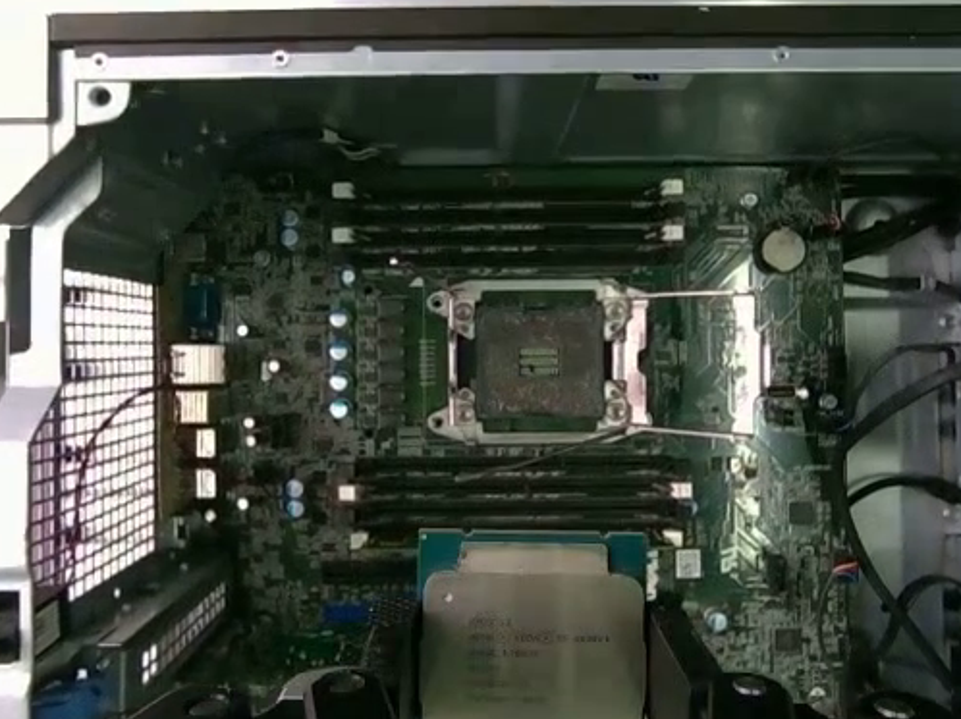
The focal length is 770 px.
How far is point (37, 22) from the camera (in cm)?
20.7
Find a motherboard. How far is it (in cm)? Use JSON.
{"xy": [473, 347], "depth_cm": 35.3}
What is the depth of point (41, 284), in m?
0.22
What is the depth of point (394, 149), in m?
0.34
